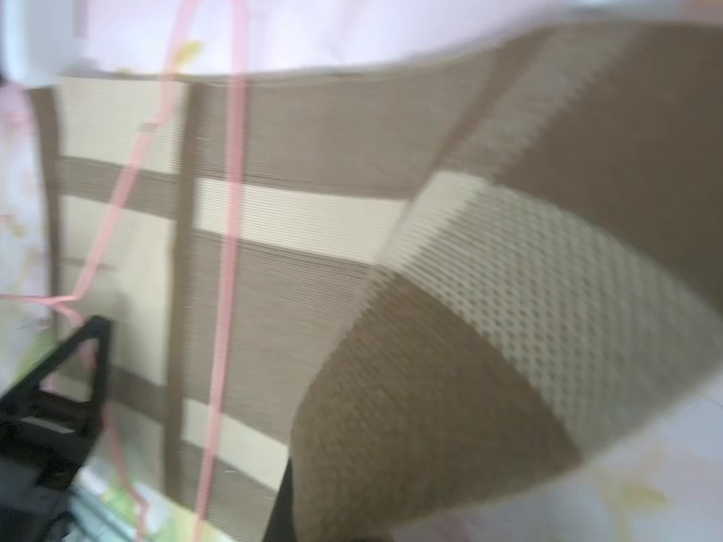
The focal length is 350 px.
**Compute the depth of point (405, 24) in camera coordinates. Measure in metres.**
0.180 m.

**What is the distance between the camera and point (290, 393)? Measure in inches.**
8.5 in.

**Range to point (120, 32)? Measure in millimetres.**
247 mm.

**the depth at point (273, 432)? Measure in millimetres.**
222 mm.

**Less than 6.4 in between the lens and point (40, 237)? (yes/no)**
No.

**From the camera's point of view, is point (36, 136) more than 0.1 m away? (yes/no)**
Yes.

